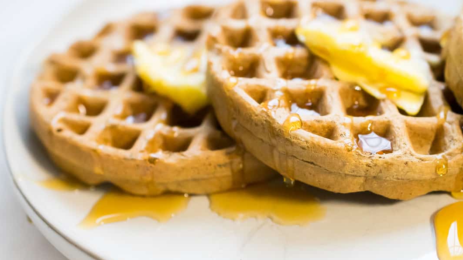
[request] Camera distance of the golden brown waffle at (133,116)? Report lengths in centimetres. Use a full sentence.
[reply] The golden brown waffle at (133,116) lies at roughly 26.6 centimetres from the camera.
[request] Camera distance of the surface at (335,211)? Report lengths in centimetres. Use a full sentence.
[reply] The surface at (335,211) lies at roughly 23.9 centimetres from the camera.
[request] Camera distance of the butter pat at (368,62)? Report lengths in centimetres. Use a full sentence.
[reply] The butter pat at (368,62) lies at roughly 24.4 centimetres from the camera.
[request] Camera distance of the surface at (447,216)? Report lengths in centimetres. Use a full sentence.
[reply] The surface at (447,216) lies at roughly 23.2 centimetres from the camera.
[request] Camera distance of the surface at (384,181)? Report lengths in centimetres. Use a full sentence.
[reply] The surface at (384,181) lies at roughly 22.8 centimetres from the camera.
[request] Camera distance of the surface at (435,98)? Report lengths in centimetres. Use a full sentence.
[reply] The surface at (435,98) lies at roughly 24.4 centimetres from the camera.
